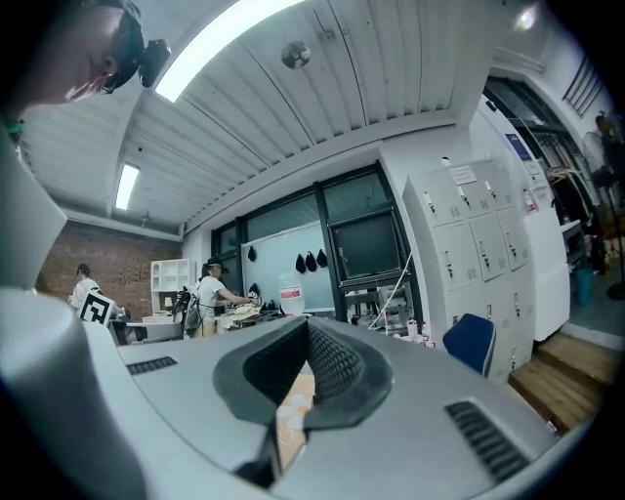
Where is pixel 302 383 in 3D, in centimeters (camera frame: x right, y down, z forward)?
(-3.5, 62.8, 53.2)

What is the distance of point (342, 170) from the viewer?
6.336ft

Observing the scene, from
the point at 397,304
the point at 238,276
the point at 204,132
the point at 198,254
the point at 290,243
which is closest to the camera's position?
the point at 204,132

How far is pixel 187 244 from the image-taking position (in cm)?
317.4

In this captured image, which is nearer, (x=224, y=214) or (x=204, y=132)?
(x=204, y=132)

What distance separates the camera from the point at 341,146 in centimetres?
166.4

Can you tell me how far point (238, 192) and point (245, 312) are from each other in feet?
6.418

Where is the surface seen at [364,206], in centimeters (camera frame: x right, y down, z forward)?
(76.6, -55.6, 195.3)

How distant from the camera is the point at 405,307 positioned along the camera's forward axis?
1.660 m

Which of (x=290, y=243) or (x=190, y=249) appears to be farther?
(x=190, y=249)

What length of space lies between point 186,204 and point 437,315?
4083 millimetres

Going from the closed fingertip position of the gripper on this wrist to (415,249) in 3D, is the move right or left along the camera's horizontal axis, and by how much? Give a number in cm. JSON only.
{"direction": "right", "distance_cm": 106.1}

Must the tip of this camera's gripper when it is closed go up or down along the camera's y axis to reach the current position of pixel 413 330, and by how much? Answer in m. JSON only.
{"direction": "down", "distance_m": 0.746}

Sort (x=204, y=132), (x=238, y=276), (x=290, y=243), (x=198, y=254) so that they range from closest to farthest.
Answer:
(x=204, y=132)
(x=290, y=243)
(x=238, y=276)
(x=198, y=254)

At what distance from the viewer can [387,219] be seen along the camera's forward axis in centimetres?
174.6

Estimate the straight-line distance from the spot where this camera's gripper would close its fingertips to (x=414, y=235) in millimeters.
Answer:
1497

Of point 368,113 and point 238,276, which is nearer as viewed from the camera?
point 368,113

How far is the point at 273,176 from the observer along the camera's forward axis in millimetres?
2064

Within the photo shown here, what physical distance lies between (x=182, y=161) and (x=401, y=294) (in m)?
3.472

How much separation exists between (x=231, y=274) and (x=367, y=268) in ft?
8.175

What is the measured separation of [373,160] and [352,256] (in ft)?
4.449

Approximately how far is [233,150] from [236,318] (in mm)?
2045

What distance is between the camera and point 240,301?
1.430m

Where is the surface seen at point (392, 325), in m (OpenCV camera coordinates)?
(1.108, 1.072, 1.701)

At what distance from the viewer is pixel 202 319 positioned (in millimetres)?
1278

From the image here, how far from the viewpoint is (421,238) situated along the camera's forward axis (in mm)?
1057

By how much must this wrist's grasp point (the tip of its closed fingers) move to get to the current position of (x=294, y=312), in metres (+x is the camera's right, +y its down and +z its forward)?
(-0.154, 0.644, 1.351)
